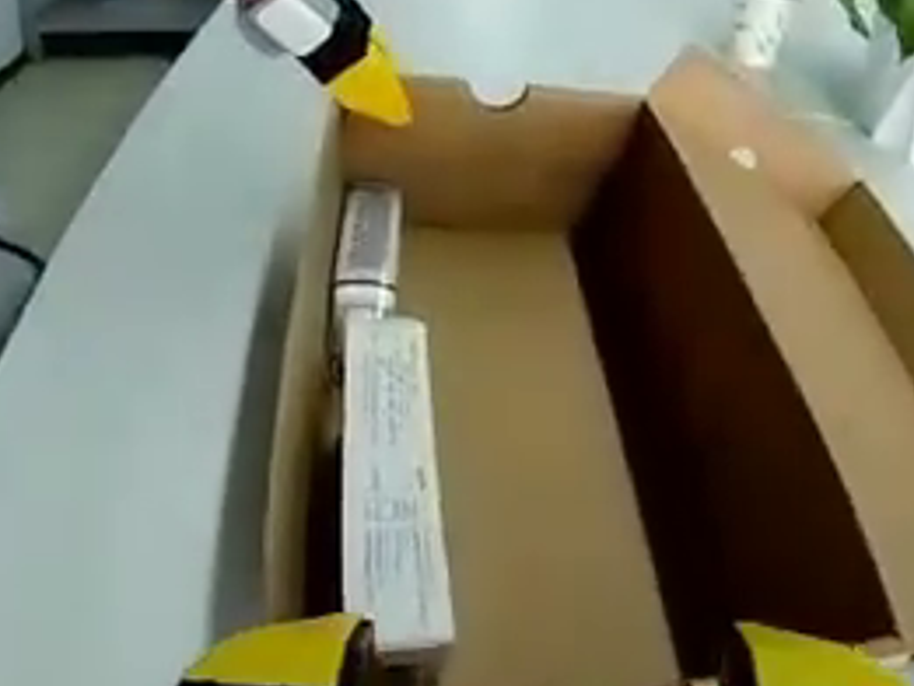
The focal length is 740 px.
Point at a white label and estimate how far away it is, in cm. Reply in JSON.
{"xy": [390, 474], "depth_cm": 20.0}
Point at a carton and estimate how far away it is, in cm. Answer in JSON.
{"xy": [716, 411], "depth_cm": 26.3}
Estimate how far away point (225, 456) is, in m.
0.265
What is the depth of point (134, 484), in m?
0.244
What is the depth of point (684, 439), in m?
0.282
